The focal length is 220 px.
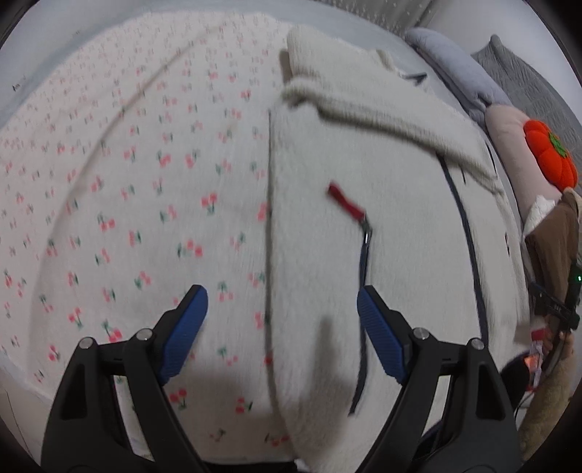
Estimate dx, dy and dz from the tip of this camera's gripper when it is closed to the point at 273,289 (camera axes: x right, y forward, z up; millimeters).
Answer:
(-6, 14, -2)

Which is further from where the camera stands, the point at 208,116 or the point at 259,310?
the point at 208,116

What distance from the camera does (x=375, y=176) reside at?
0.210 meters

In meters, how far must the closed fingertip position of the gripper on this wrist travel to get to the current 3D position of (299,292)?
0.020

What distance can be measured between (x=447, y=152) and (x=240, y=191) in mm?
319

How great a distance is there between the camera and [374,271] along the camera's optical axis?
0.170 m

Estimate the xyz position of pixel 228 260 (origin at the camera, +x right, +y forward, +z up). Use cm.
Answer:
(-3.6, 14.8, -1.9)

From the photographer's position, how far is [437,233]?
21.2cm

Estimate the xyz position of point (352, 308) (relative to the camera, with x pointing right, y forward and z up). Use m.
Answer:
(0.051, 0.151, -0.054)

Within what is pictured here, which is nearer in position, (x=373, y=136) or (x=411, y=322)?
(x=411, y=322)

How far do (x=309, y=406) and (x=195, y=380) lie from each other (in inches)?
3.06

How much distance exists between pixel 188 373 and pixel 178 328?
6.7 cm

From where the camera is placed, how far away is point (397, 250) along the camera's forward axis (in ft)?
0.605

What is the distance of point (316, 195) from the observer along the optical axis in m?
0.181

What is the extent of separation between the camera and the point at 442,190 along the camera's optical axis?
0.248 metres

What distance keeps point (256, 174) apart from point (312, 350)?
5.48 inches

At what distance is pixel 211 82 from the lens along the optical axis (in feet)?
0.704

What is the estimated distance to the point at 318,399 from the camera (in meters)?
0.120

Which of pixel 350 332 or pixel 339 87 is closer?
pixel 350 332

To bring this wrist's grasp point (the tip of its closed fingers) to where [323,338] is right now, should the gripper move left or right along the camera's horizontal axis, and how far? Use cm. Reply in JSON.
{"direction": "right", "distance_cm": 2.8}

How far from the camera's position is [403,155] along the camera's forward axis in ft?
0.801

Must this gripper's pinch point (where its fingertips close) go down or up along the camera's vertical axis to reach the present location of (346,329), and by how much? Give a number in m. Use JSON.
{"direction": "down", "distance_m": 0.033}

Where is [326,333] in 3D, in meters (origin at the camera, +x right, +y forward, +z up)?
(0.029, 0.139, -0.067)

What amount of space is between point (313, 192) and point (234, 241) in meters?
0.076

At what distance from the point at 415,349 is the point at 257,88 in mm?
282
